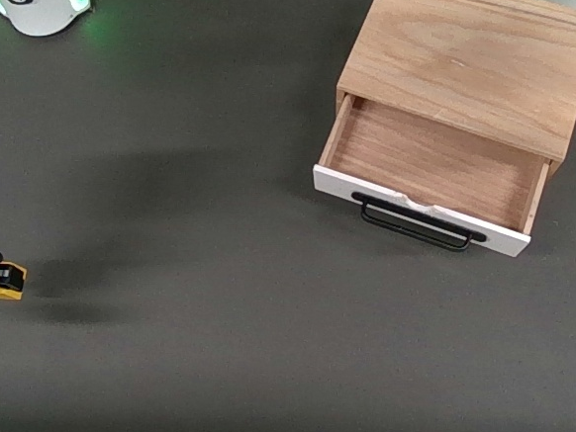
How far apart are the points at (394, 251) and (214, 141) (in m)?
0.379
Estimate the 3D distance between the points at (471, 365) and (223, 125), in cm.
59.9
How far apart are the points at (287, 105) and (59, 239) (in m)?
0.470
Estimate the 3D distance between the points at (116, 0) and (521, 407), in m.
1.054
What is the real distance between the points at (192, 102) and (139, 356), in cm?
47.2
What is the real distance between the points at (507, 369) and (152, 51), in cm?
85.4
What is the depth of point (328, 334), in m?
1.043
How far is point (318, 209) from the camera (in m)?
1.118
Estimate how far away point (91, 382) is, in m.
1.029
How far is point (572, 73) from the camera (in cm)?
94.6
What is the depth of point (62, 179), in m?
1.158
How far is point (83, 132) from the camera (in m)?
1.190
